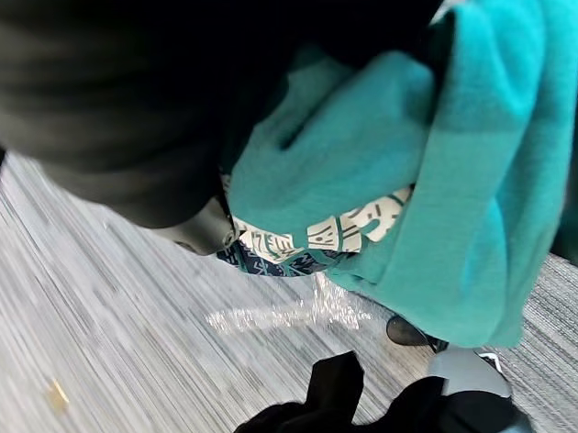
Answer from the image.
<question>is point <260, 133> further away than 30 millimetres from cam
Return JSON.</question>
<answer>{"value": true}</answer>
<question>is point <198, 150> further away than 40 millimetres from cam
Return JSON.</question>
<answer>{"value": true}</answer>
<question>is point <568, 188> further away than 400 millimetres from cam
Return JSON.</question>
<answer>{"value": false}</answer>
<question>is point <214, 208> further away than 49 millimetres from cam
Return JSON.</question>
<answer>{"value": true}</answer>
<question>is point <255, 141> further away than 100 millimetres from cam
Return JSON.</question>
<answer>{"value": false}</answer>
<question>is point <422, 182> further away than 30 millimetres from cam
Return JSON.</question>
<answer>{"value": true}</answer>
